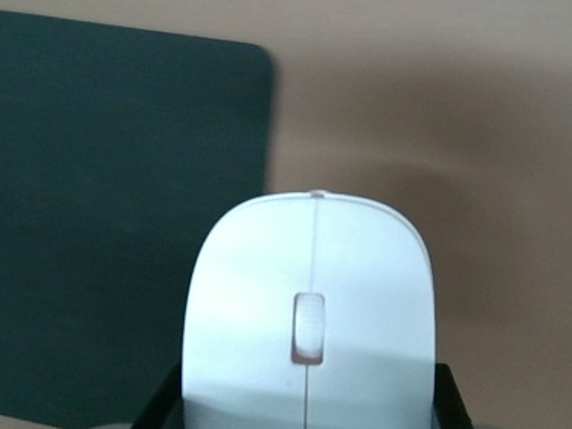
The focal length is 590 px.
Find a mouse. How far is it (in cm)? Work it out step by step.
Location: (307, 351)
Opposite edges: (182, 359), (433, 359)
Apparent span = 433 − 182 = 251 px
Physical span ≈ 5.7 cm
Depth = focal length × physical span ÷ apparent span = 590 × 5.7 ÷ 251 = 13.4 cm
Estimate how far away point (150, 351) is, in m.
0.280
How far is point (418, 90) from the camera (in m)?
0.229
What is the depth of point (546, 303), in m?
0.245
